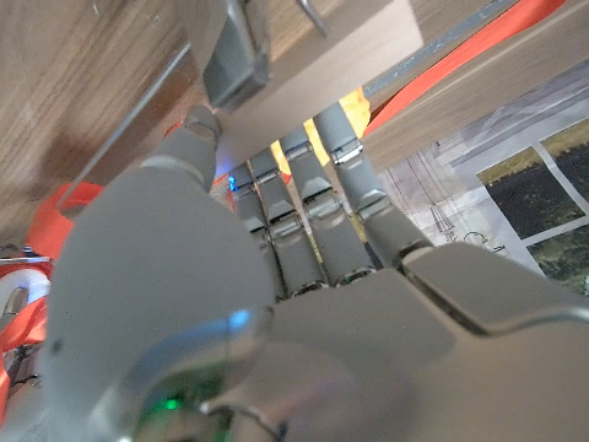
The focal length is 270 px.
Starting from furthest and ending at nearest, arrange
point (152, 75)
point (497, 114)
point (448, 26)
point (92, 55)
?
point (497, 114) > point (448, 26) > point (152, 75) > point (92, 55)

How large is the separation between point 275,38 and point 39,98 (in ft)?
0.610

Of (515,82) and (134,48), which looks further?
(515,82)

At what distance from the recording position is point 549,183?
48.3cm

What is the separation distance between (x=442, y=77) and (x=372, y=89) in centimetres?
10.2

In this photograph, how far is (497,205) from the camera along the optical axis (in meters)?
0.500

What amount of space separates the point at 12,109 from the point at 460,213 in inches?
23.72

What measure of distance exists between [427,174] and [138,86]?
0.508m

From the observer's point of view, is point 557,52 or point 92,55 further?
point 557,52

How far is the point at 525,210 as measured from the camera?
48.5cm

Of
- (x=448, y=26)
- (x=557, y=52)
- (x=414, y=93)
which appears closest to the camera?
(x=448, y=26)

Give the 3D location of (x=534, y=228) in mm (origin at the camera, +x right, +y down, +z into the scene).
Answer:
(366, 12, 476)

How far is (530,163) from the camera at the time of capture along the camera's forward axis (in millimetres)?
497

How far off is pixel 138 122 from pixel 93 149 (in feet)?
0.175

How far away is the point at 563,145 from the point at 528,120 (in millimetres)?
60

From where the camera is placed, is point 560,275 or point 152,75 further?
point 560,275

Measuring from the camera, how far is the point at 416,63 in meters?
0.328

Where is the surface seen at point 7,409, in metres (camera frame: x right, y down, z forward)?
(-0.279, 0.169, 0.229)

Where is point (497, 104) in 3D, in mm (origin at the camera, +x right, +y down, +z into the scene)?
(338, -180, 516)

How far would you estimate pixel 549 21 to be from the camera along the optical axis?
363mm

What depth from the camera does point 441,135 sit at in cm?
53.5

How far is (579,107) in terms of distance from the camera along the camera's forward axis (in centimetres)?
48.9

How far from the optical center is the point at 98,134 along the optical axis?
230 millimetres
